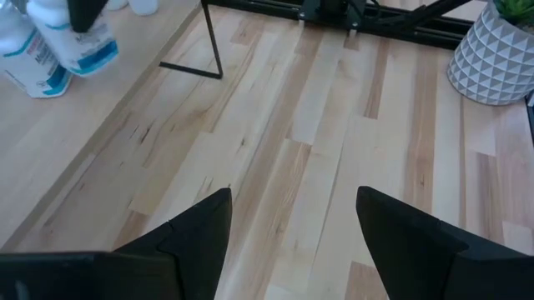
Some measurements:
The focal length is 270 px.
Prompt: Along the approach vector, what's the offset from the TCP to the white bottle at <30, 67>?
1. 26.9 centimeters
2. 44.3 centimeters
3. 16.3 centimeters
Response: 3

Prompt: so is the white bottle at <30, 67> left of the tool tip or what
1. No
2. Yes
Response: 2

